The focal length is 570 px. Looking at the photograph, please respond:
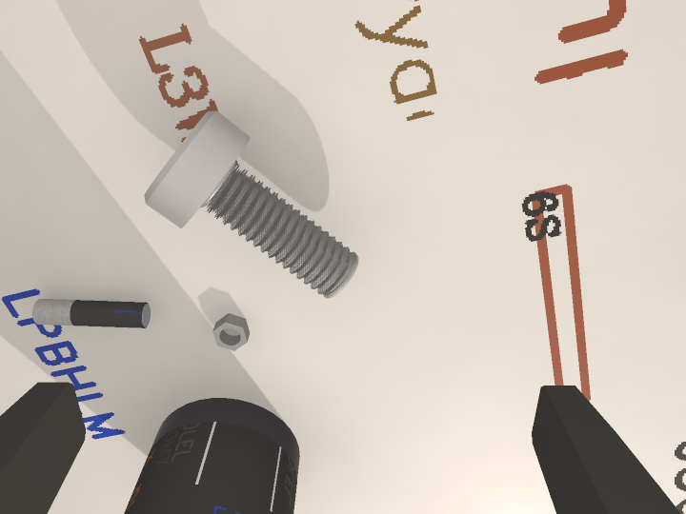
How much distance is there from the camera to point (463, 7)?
0.591ft

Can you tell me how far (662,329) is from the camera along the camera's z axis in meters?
0.237

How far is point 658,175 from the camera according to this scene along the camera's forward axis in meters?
0.205

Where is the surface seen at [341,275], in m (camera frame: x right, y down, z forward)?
(0.000, 0.006, 0.196)

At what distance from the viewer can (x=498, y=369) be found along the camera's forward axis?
0.248m

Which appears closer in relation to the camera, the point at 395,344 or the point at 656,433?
the point at 395,344

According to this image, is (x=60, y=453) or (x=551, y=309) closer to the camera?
(x=60, y=453)

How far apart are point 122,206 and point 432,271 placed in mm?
121

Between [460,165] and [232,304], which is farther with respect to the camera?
[232,304]

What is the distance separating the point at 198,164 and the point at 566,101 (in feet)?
0.405

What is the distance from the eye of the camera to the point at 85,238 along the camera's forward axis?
0.728 ft

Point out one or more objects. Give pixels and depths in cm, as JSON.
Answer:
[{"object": "nut", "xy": [229, 339], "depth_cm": 24.0}, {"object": "battery", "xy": [91, 313], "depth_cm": 22.7}, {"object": "bolt", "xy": [246, 206], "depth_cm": 18.7}]

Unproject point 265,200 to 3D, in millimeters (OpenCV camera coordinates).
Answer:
(-26, -19, 189)

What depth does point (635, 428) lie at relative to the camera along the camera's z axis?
0.863ft

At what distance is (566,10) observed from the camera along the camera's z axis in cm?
18.0

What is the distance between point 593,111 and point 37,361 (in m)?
0.246

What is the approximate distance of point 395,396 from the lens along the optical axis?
0.257m

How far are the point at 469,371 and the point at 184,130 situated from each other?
0.154 meters
